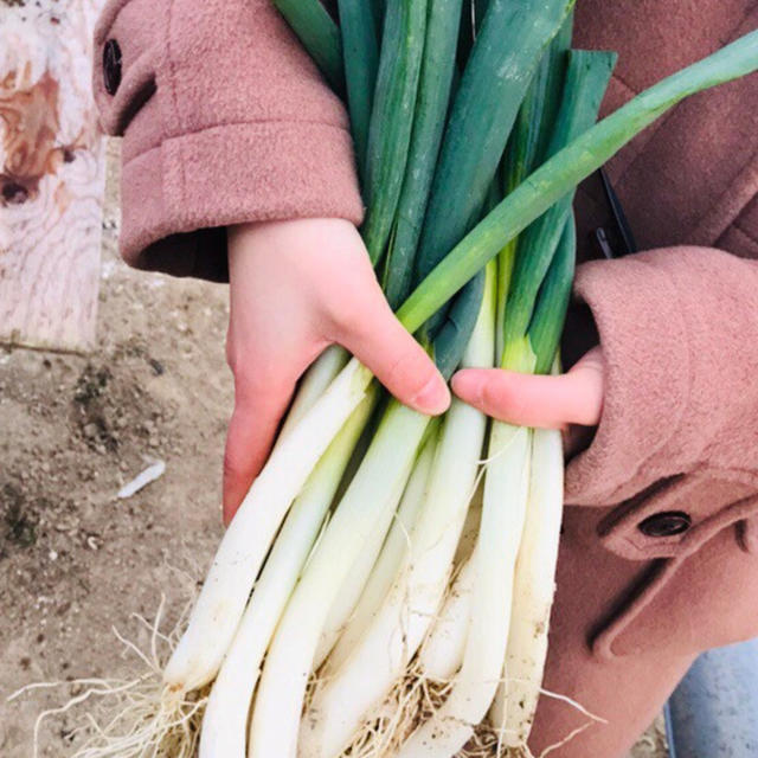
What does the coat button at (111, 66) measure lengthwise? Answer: 1.0 inches
